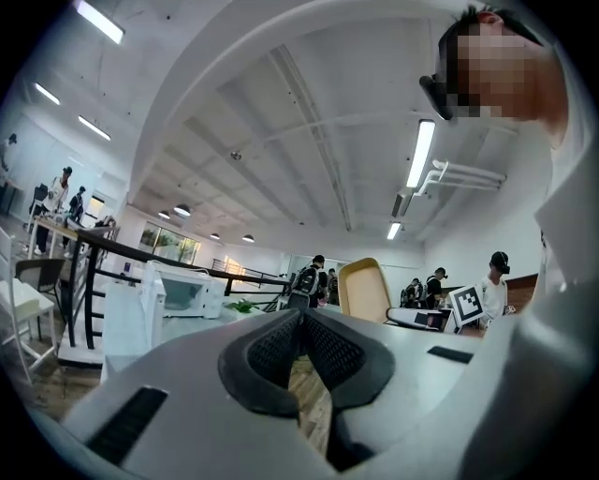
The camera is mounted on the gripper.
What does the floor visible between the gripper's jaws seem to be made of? Wood or wood-look planks
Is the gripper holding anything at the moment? No, there is nothing between the gripper's black jaws.
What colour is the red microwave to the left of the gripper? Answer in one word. White
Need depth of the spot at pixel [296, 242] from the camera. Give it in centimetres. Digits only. 644
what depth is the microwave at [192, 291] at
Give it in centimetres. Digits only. 79
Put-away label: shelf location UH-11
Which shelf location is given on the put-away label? UH-11
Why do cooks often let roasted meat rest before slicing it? Resting helps the meat keep more of its juices when it is cut.
